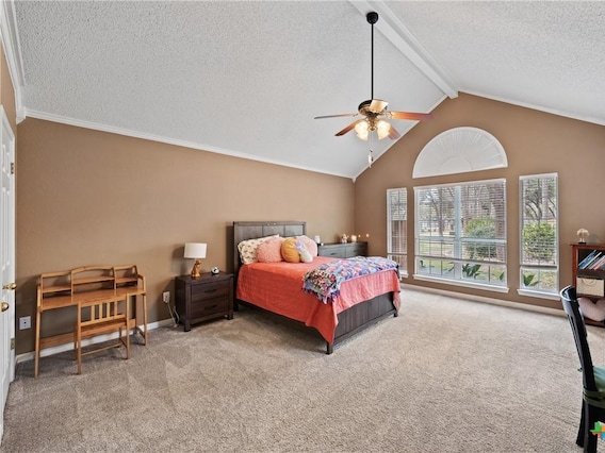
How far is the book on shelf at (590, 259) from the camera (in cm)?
372.3
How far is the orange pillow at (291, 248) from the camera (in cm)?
430.9
